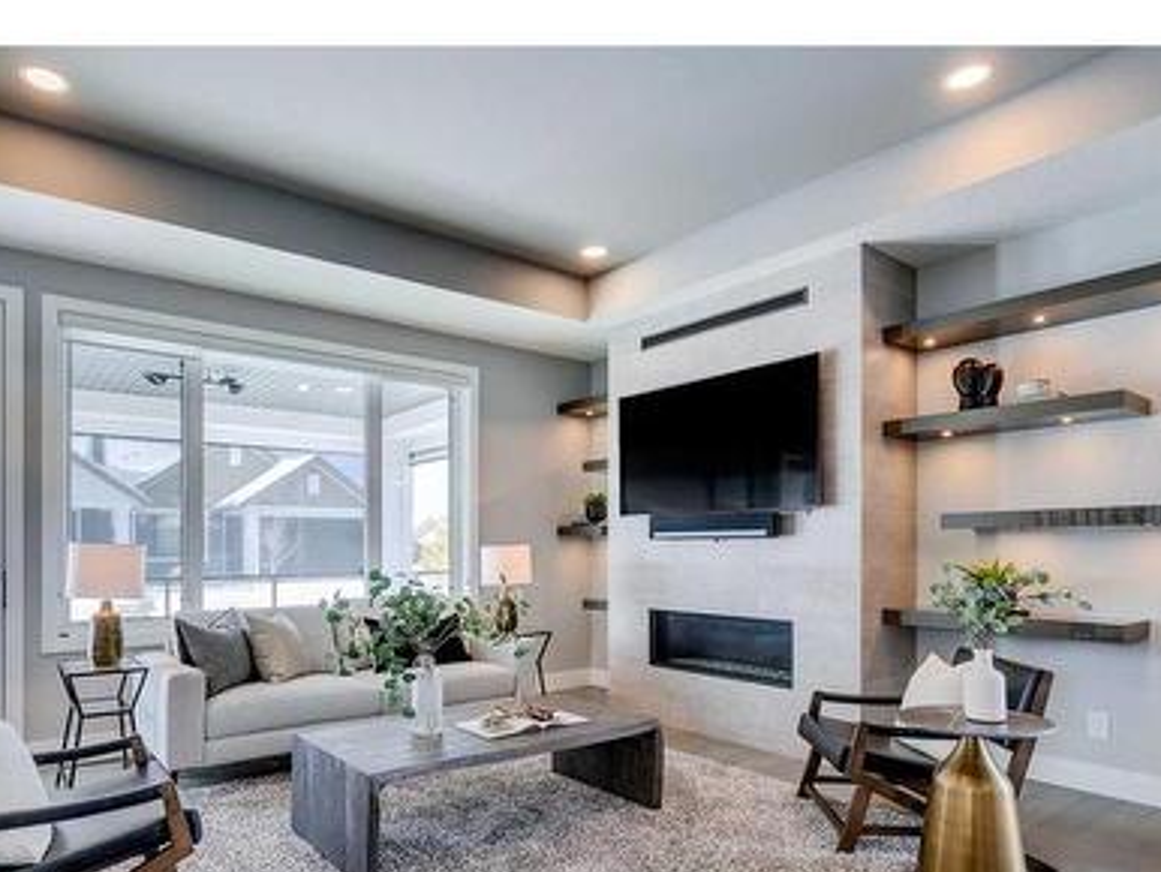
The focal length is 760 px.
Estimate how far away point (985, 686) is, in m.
2.55
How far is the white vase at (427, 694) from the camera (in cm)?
302.1
